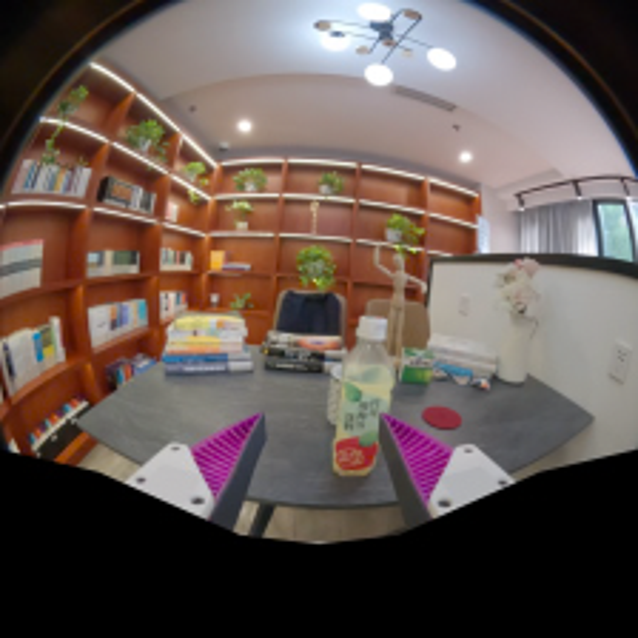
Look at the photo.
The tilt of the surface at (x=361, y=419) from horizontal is 89°.
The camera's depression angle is 12°.
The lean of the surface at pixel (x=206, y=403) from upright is 90°.
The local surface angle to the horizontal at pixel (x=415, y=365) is 89°.
